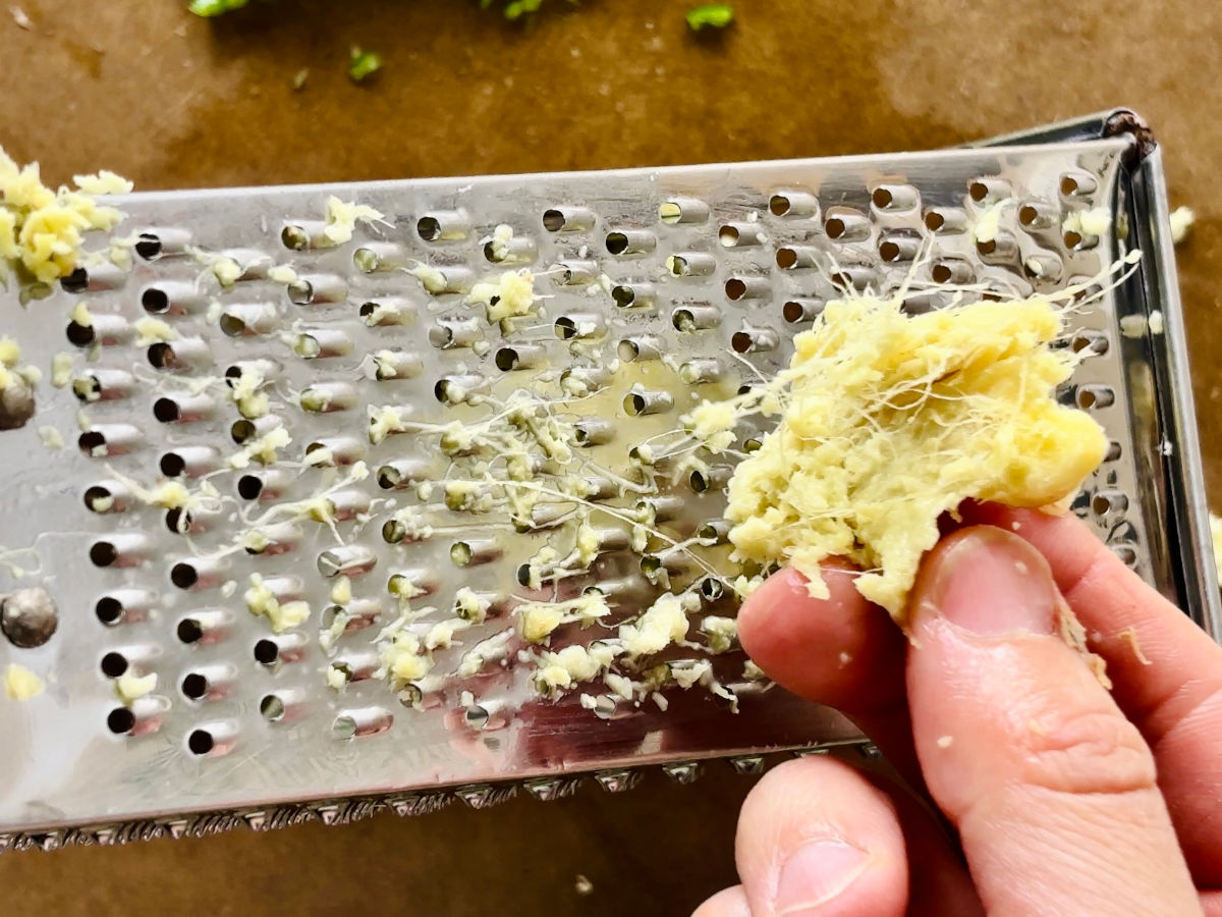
What depth does the camera see the piece of ginger at (905, 435) at?
(a) 0.142 m
(b) 0.088 m
Answer: a
From the image, estimate how long the piece of ginger at (905, 435) really is.
(a) 0.038 m
(b) 0.077 m
Answer: a
